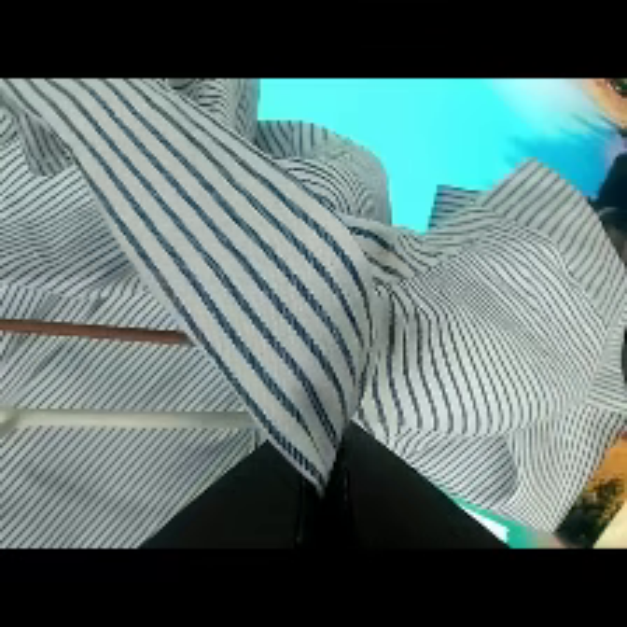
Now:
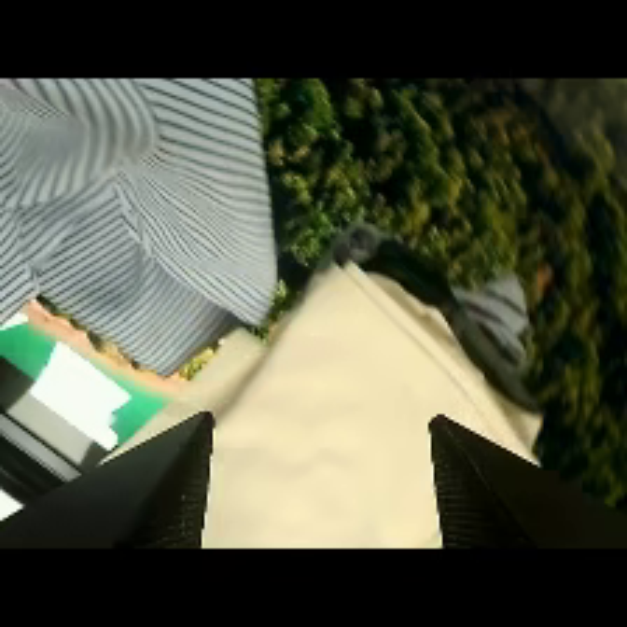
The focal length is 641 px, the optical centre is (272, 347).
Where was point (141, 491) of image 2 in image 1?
on the gripper
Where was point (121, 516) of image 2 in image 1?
on the gripper
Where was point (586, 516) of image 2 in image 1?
on the gripper
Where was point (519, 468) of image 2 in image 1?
on the gripper
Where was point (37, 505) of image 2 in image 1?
on the gripper
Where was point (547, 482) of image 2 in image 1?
on the gripper
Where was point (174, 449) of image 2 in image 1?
on the gripper
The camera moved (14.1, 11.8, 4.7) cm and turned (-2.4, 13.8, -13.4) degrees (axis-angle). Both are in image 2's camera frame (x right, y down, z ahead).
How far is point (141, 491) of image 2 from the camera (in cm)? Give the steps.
Match in image 1: it moves with the camera, so can't triangulate
Depth ≈ 12.8 cm
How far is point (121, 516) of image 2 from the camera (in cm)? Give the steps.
Match in image 1: it moves with the camera, so can't triangulate
Depth ≈ 12.2 cm
